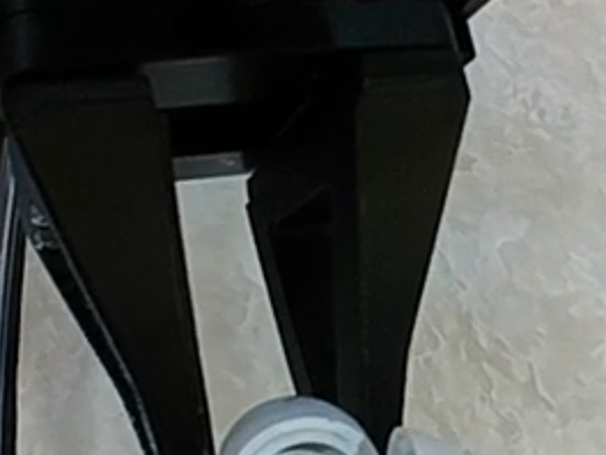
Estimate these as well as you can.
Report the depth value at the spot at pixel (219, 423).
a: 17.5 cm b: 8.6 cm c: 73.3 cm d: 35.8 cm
d: 35.8 cm
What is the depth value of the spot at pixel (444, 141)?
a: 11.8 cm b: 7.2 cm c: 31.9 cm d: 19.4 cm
a: 11.8 cm
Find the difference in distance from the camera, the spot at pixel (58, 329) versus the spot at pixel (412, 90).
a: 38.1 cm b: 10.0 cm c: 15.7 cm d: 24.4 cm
d: 24.4 cm
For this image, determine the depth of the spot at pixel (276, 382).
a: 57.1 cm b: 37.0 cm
b: 37.0 cm
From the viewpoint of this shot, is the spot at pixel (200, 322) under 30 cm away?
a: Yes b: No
b: No
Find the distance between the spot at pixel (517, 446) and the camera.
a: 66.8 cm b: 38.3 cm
b: 38.3 cm
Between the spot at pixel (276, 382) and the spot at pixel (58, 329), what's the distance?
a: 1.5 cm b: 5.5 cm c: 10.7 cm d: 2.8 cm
c: 10.7 cm
